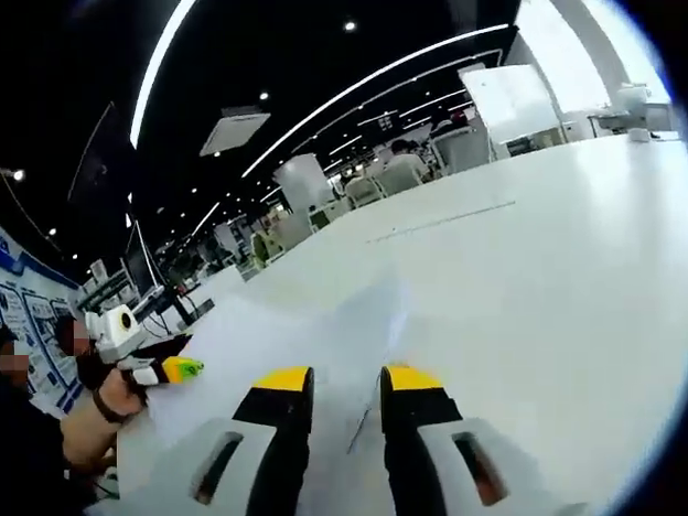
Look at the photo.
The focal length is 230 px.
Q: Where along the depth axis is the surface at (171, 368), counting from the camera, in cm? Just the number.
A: 20.7
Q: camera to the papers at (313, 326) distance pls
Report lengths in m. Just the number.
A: 0.241
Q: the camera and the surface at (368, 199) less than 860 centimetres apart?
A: yes
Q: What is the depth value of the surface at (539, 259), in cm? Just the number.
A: 14.7
